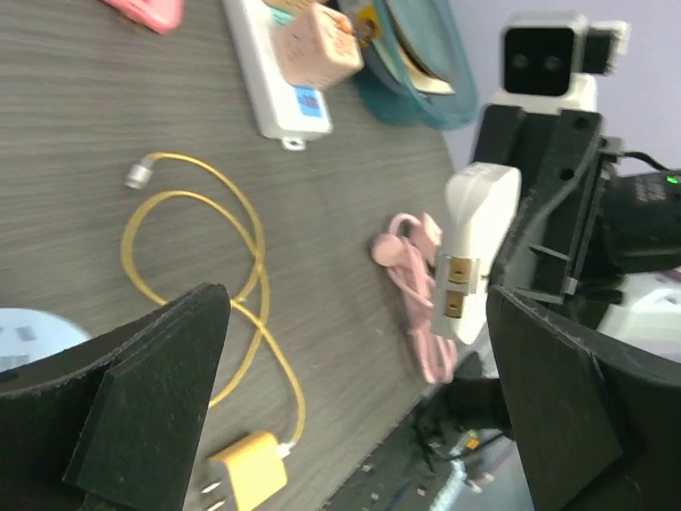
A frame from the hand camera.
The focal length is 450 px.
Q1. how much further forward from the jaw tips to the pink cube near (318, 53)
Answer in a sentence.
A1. Counting only the direction the gripper points, the pink cube near (318, 53) is ahead of the jaw tips by 31 centimeters.

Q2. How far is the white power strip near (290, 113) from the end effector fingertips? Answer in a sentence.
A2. The distance separating the white power strip near (290, 113) from the fingertips is 32 centimeters.

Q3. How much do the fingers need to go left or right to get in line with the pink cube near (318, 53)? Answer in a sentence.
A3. The left/right displacement of the pink cube near (318, 53) relative to the tool tip is 4 centimeters to the left.

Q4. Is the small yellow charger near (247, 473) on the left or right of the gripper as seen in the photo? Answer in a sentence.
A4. To bring the tool in line with the small yellow charger near (247, 473), nudge it left.

